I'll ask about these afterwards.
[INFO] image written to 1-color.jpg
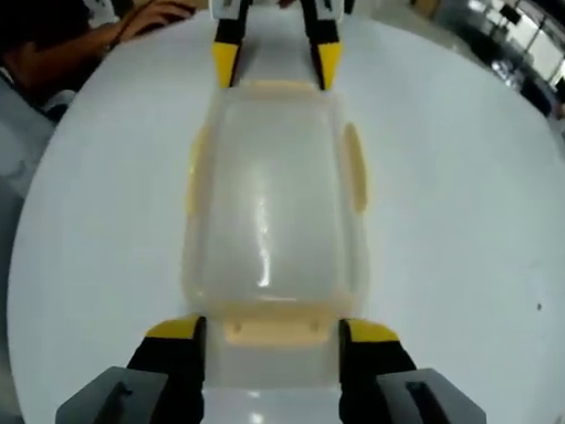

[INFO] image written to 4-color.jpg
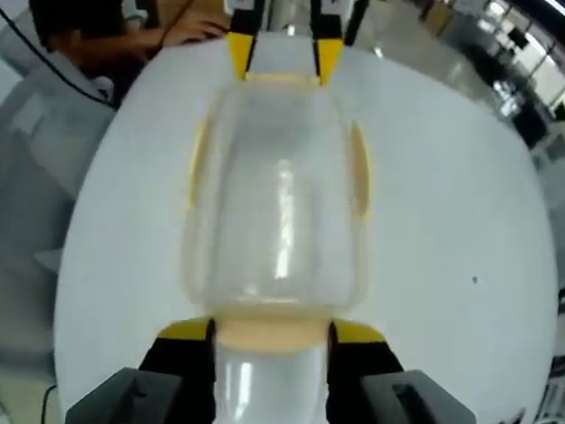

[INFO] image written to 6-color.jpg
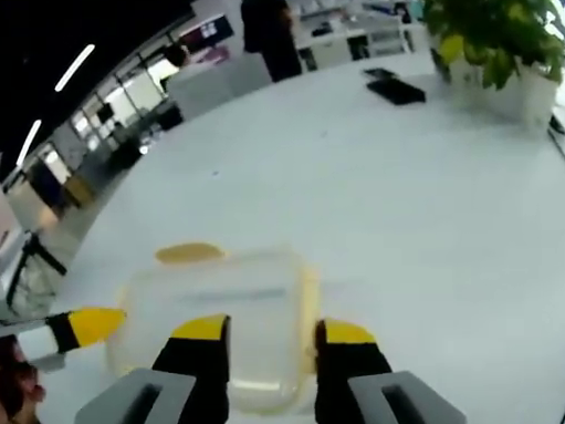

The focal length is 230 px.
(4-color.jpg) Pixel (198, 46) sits 37 cm from the camera.
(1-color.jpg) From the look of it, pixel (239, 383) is 10 cm from the camera.
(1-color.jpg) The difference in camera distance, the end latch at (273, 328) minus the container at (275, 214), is -3 cm.
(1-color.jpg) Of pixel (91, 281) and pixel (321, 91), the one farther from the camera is pixel (321, 91).
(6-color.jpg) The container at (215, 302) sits 22 cm from the camera.
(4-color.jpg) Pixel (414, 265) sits 25 cm from the camera.
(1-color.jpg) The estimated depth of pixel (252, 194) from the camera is 15 cm.
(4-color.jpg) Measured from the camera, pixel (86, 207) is 23 cm away.
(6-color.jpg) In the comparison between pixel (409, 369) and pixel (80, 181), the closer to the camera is pixel (409, 369).
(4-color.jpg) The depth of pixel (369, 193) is 28 cm.
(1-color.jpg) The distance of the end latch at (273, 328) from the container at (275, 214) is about 7 cm.
